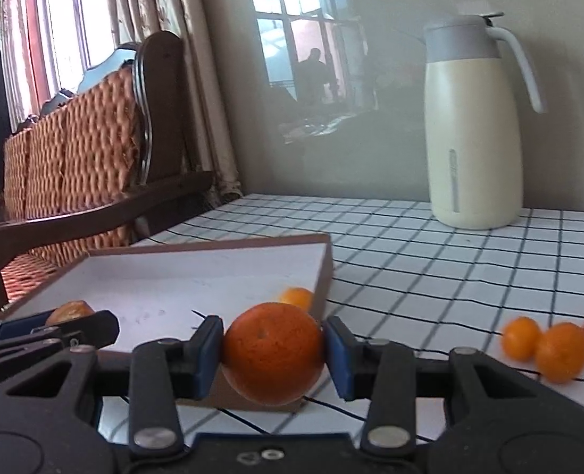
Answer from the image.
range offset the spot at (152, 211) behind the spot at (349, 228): 21.1 centimetres
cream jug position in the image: (475, 125)
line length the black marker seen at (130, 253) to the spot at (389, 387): Can't see any black marker
